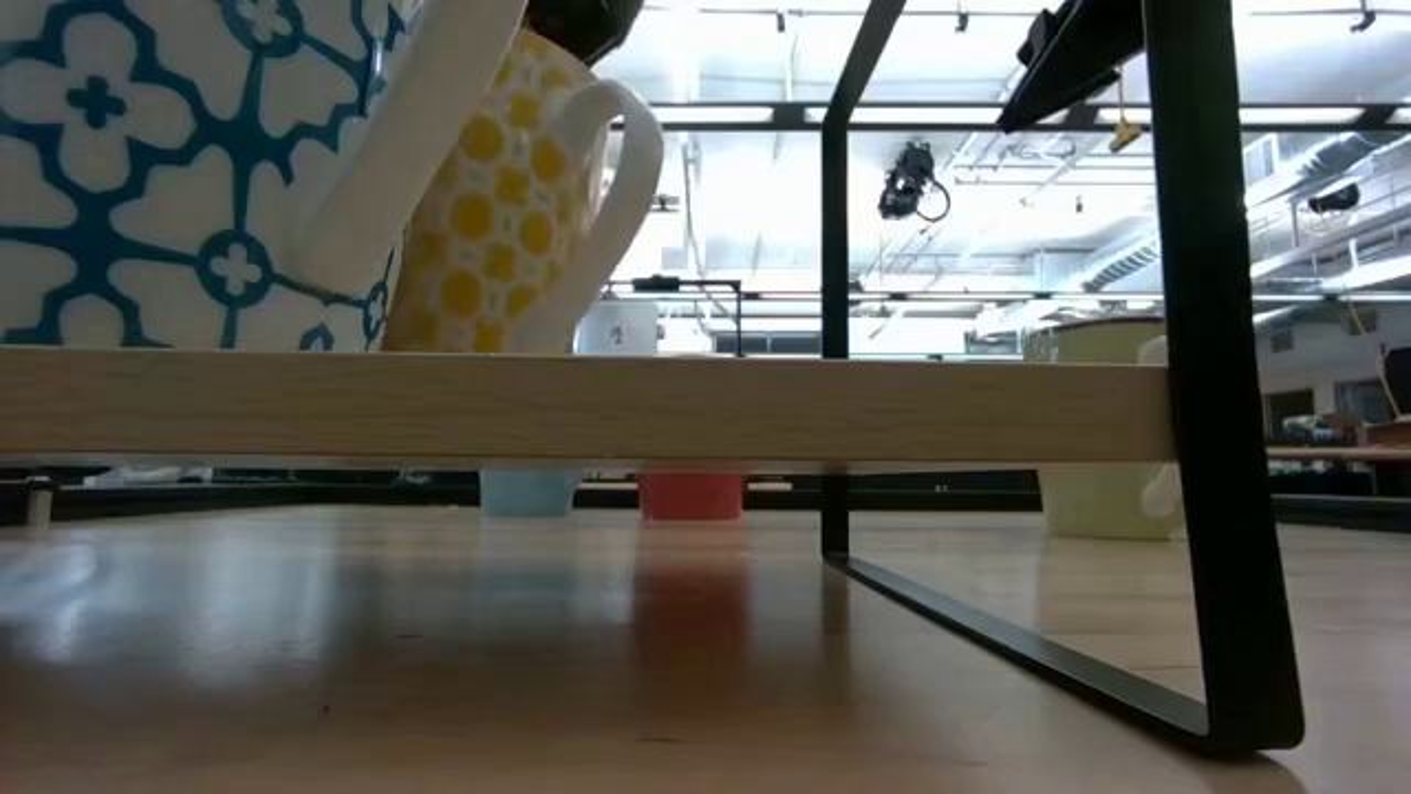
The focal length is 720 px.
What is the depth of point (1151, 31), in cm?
35.4
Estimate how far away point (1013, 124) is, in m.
0.410
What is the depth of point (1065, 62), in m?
0.367
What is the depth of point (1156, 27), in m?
0.353
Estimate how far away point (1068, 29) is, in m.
0.363
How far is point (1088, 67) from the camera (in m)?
0.365
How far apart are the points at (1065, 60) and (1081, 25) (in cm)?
1.7
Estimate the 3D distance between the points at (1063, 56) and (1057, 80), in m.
0.012
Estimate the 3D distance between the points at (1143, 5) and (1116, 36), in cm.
1.8
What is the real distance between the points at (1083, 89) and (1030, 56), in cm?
8.2
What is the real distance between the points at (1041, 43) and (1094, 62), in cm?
6.9
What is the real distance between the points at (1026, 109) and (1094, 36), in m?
0.052
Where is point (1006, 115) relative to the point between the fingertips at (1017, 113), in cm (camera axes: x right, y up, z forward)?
0.0, 0.5, 1.5
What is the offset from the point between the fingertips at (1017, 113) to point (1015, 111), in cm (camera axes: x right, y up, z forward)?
0.5, 0.7, 1.5
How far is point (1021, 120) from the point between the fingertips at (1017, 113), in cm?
1.8
